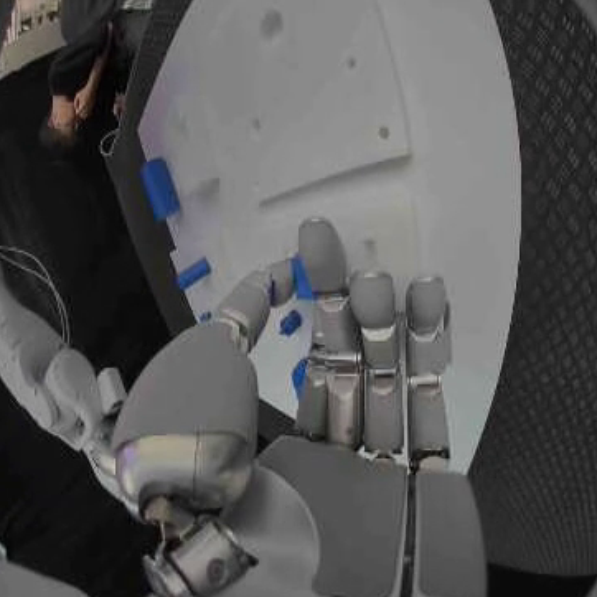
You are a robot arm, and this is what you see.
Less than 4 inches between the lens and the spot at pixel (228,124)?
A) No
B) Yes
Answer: A
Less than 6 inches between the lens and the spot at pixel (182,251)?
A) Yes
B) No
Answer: B
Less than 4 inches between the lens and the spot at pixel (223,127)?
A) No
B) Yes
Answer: A
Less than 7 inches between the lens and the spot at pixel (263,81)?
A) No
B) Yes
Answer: B
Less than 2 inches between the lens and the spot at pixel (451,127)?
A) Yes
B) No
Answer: B
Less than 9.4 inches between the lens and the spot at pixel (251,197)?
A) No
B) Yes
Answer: B
